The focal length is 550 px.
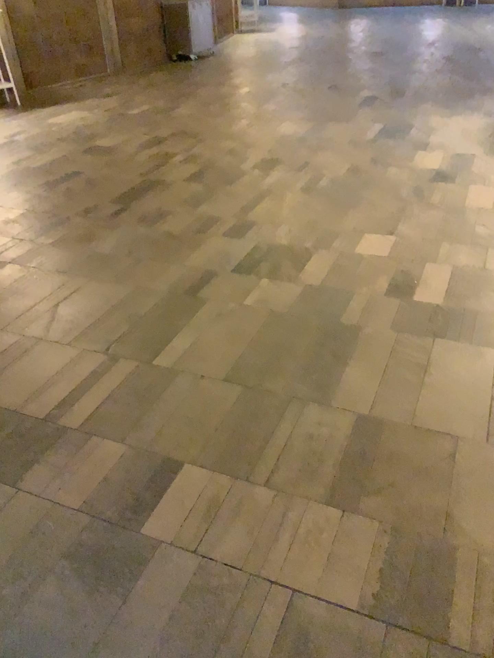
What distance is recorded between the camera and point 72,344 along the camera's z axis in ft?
8.53

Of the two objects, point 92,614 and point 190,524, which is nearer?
point 92,614

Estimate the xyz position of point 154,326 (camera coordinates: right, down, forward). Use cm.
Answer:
(-45, 2, 269)

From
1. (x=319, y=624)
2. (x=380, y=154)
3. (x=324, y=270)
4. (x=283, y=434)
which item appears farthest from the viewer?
(x=380, y=154)

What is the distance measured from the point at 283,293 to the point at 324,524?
4.69ft

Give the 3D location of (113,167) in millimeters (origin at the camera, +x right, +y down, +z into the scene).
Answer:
(-1189, -1388, 4914)

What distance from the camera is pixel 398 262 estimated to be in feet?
10.2

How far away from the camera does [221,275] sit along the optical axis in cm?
310

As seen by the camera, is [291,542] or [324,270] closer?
[291,542]

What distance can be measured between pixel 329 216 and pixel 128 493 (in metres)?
2.51

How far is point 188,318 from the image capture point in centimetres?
272

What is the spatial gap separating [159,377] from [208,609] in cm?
105

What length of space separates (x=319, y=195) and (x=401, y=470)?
2.64m

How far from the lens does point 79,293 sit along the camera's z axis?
9.92ft

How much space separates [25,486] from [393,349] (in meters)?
1.56

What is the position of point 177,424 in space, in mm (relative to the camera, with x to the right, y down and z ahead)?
(-260, 390, 2090)

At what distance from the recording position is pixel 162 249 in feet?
11.3

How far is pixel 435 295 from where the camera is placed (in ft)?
9.10

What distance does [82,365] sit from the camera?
96.7 inches

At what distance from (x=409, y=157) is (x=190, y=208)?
1.96 m

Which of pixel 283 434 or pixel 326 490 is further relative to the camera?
pixel 283 434

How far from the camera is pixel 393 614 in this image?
1.43 m

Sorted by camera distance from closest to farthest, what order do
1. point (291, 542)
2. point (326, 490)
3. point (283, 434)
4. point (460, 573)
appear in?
1. point (460, 573)
2. point (291, 542)
3. point (326, 490)
4. point (283, 434)
